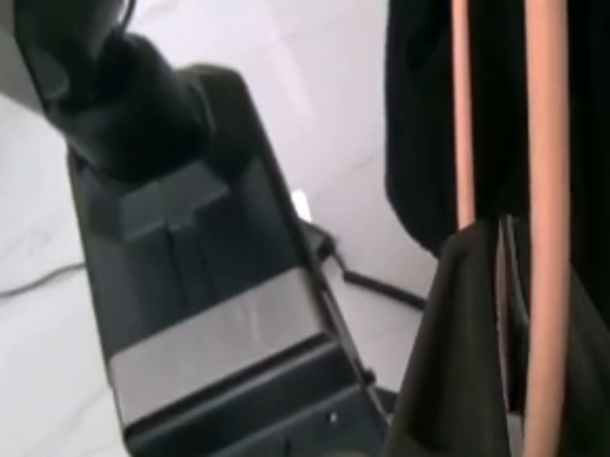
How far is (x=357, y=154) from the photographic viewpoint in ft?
4.672

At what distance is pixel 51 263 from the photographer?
1489mm

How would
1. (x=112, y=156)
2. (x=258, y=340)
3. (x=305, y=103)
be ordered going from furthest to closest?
(x=305, y=103) > (x=112, y=156) > (x=258, y=340)

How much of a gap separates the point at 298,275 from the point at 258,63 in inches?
50.09

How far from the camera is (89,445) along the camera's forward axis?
1.252 metres

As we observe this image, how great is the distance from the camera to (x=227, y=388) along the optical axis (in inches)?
16.99

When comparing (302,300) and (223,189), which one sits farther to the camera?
(223,189)

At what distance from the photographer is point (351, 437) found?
16.33 inches

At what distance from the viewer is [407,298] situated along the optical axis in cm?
121.6

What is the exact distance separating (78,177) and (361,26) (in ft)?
3.932

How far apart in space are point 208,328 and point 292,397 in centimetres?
7.1

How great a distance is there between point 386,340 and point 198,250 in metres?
0.757

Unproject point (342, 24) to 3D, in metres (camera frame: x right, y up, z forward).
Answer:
(0.096, 0.483, 1.645)

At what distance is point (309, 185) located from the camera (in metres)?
1.420

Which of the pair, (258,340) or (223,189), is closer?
(258,340)

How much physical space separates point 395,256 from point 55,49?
92.6 centimetres

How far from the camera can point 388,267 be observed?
4.153 feet

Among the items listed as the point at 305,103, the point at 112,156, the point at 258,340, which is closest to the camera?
the point at 258,340

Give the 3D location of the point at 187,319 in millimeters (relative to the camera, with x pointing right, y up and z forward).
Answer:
(-73, -60, 463)

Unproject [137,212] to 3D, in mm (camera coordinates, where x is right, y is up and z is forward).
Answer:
(-116, 11, 519)

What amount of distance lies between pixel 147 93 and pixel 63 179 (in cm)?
119.3

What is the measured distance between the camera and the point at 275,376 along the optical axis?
42.8 centimetres

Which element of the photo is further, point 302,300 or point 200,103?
point 200,103
